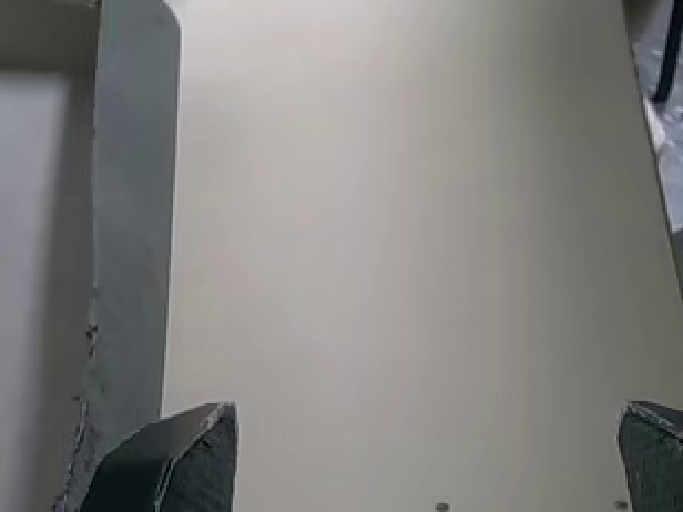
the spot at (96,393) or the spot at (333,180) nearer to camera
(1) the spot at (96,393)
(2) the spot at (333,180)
1
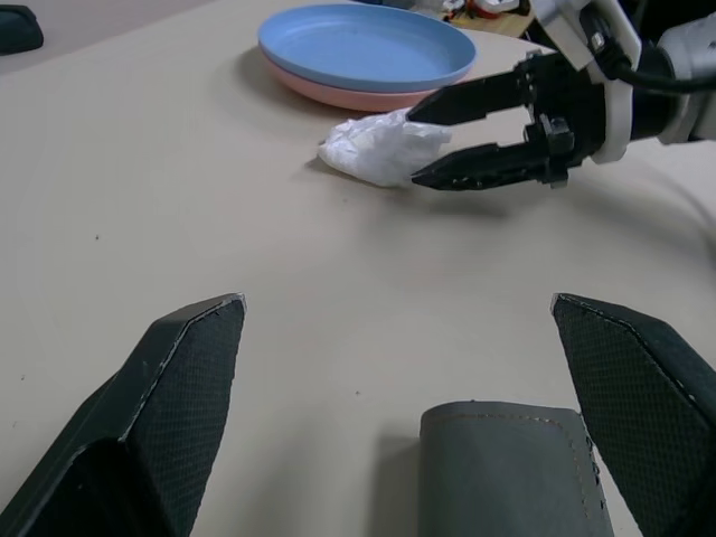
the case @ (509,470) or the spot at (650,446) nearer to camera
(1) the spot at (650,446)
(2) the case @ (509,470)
1
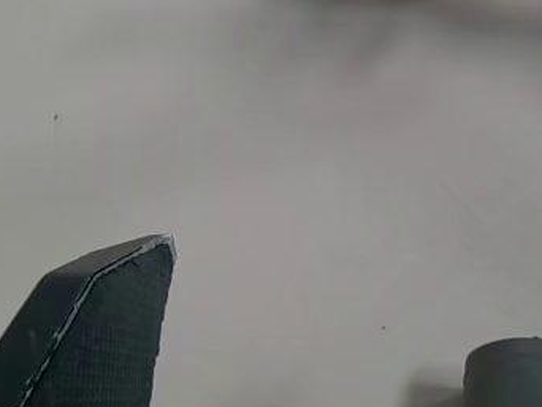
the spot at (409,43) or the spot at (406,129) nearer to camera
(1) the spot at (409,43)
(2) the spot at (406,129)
2
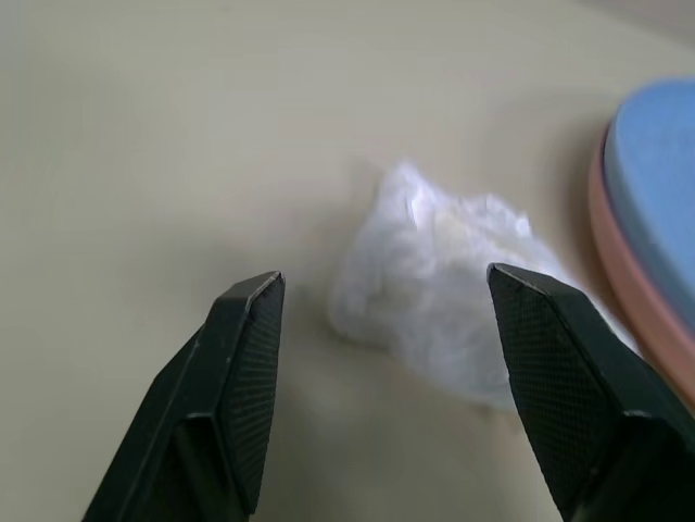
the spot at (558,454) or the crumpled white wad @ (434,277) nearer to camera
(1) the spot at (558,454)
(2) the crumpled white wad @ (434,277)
1
